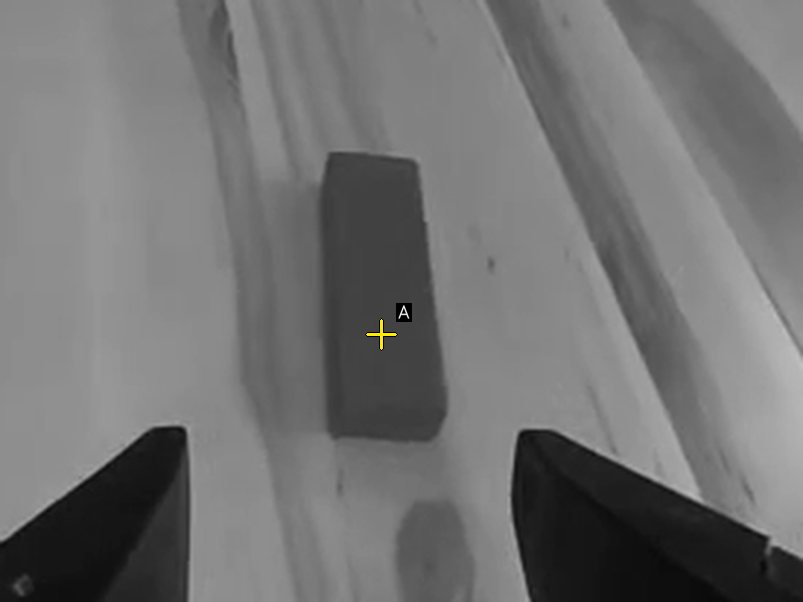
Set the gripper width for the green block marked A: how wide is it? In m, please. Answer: Roughly 0.025 meters.
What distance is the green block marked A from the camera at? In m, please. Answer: Roughly 0.209 meters.
